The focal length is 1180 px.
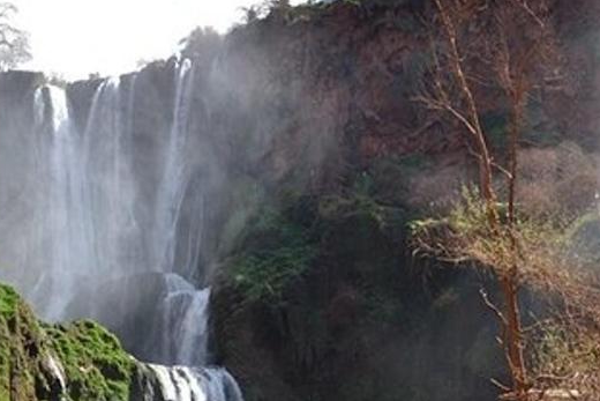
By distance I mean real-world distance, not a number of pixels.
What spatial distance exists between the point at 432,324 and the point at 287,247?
32.4 ft

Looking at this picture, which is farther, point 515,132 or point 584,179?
point 584,179

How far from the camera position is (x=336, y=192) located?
71.4 m

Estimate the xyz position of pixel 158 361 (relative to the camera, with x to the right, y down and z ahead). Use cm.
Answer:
(-765, 869, 6330)

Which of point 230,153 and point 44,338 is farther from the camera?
point 230,153

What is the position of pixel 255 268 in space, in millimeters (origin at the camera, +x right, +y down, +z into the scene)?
(-2423, 3699, 64048)

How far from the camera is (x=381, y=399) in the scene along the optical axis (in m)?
60.6

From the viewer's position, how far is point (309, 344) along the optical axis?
61414mm

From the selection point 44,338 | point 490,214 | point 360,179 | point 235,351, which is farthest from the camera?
point 360,179

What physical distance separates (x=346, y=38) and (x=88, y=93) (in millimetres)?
17344

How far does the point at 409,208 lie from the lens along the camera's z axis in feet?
217

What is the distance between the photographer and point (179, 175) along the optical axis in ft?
253

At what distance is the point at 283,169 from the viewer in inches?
2999

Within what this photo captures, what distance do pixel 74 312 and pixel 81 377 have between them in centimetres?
1822

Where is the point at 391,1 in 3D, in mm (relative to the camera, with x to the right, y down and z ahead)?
(5646, -12344, 75116)

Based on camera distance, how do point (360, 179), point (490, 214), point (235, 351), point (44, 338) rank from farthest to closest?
point (360, 179) → point (235, 351) → point (44, 338) → point (490, 214)

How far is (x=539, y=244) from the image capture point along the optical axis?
2189cm

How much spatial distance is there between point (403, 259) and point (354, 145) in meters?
12.2

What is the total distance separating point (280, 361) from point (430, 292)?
8.74m

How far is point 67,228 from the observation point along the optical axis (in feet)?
245

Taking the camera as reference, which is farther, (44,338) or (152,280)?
(152,280)

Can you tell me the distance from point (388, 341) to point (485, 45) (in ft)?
137

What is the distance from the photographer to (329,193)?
71.7m
